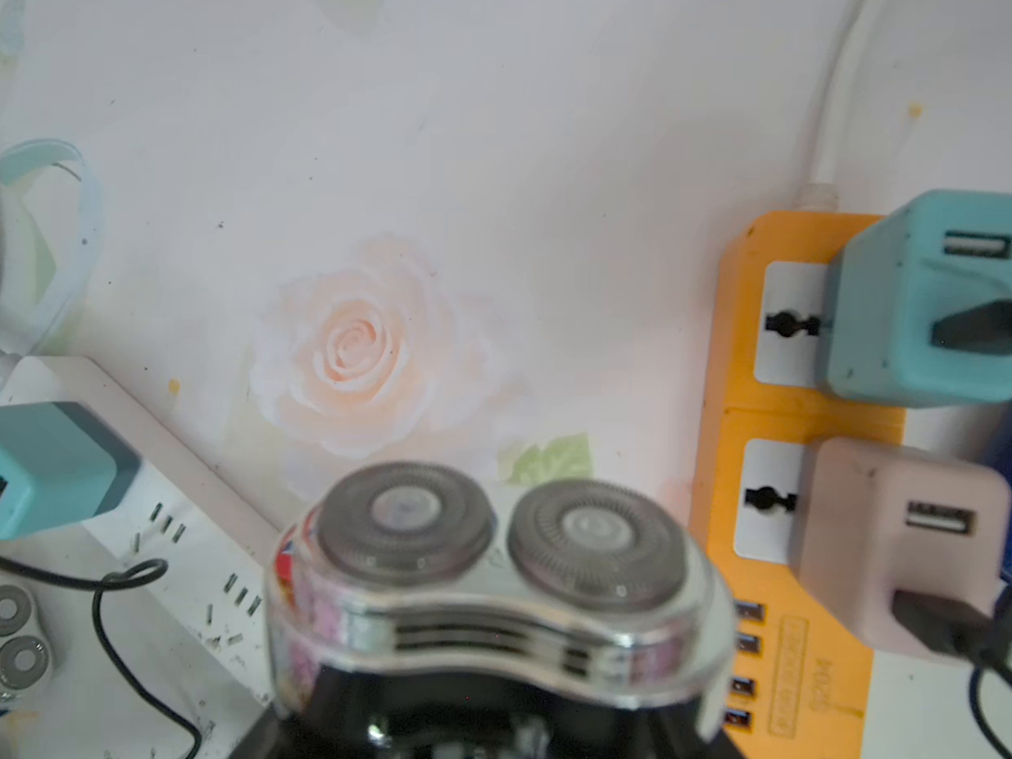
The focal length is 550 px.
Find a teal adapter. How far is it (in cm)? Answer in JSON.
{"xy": [46, 470], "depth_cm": 18.4}
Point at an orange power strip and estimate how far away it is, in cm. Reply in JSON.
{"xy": [805, 668], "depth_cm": 16.6}
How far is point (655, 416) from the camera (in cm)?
20.2
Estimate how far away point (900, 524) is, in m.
0.119
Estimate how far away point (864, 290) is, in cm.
13.3
